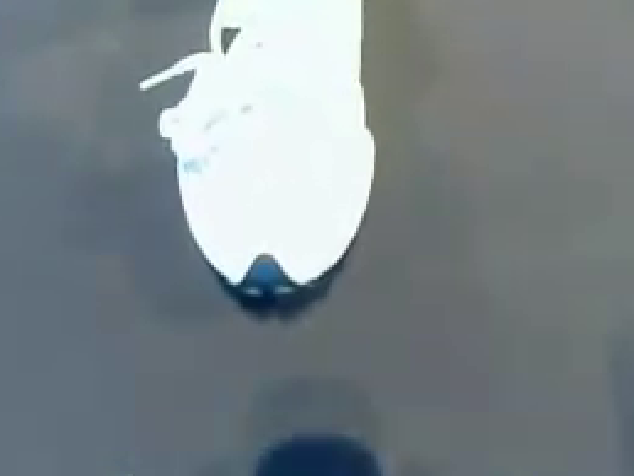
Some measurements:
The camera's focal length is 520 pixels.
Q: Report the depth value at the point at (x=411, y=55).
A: roughly 339 mm
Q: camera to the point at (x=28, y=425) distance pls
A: roughly 254 mm
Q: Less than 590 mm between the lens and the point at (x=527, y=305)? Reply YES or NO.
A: YES
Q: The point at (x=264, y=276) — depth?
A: roughly 241 mm
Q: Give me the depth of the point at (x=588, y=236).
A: roughly 294 mm
